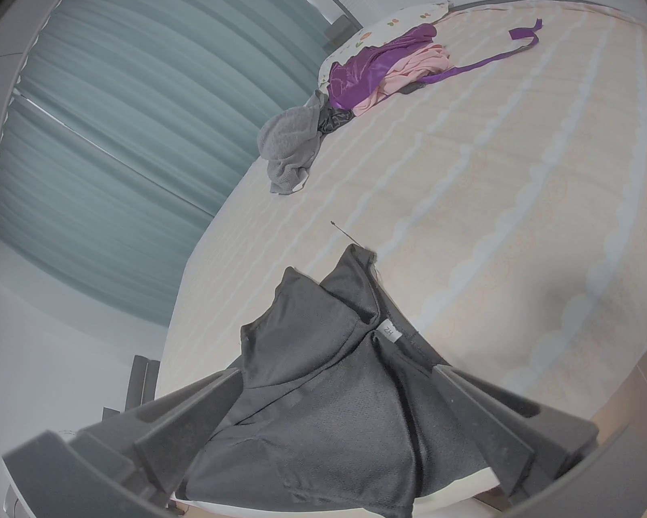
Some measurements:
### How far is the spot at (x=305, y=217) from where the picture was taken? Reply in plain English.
The distance between the lens and the spot at (x=305, y=217) is 34.6 centimetres.

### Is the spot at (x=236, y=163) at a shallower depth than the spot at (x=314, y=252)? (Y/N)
N

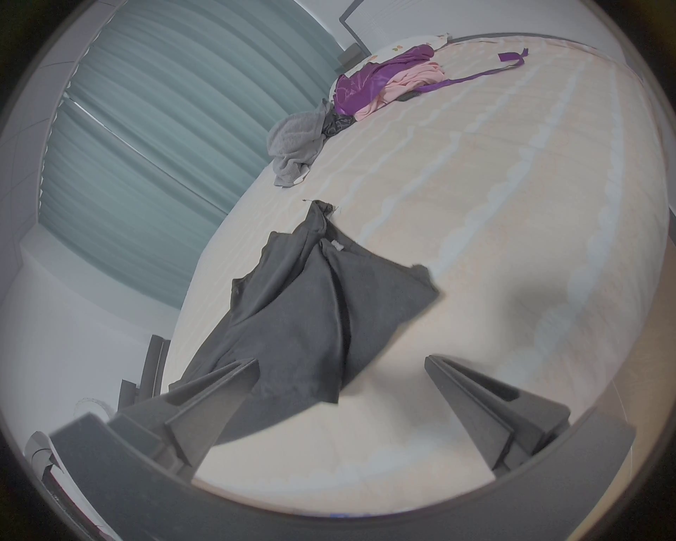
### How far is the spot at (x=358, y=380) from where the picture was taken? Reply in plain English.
The distance between the lens and the spot at (x=358, y=380) is 11.0 centimetres.

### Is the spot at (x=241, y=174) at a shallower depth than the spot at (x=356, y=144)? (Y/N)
N

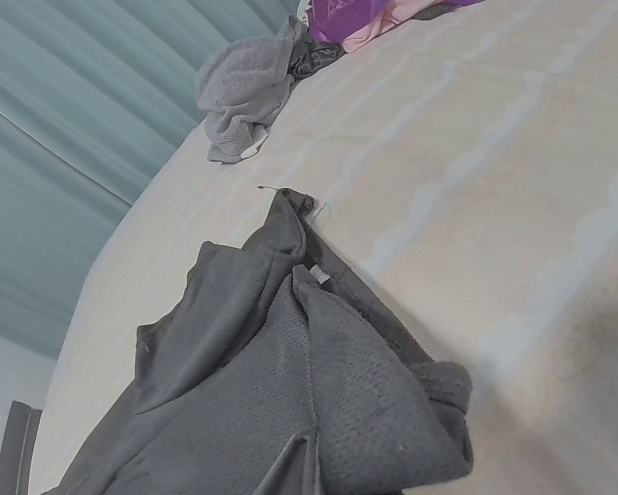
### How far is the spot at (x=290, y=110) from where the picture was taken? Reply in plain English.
The distance between the lens and the spot at (x=290, y=110) is 38.8 centimetres.

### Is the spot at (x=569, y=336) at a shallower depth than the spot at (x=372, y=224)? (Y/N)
Y

